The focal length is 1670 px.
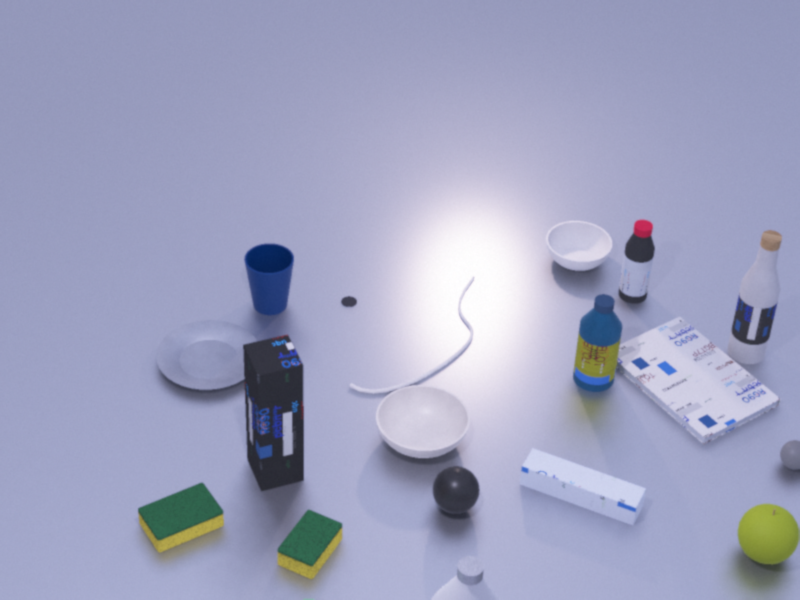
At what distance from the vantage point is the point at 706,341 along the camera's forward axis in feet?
8.67

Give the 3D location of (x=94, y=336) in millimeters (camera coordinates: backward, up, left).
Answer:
(-2625, -57, 480)

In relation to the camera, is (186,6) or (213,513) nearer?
(213,513)

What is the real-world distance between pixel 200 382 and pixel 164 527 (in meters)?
0.31

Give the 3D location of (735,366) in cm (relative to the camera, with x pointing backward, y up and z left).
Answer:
(-260.0, -10.3, -52.2)

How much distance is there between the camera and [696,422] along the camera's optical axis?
2.50m

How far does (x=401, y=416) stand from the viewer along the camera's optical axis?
249.5 centimetres

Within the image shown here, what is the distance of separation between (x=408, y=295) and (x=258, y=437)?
19.68 inches

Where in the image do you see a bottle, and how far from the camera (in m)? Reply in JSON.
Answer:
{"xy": [757, 303], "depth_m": 2.548}

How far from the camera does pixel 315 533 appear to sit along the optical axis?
2282 millimetres

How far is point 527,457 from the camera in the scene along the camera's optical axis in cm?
240.0

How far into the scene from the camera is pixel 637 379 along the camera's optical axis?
257.4cm

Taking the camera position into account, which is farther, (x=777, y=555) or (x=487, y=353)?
(x=487, y=353)

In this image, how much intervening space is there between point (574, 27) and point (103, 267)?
117.0 centimetres

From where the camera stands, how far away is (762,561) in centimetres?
228.2

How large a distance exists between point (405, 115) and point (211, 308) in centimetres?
65.1

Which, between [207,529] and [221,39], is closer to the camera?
[207,529]

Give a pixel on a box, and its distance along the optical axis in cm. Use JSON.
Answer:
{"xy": [274, 411], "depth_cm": 229.2}

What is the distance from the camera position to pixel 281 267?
2.68 metres
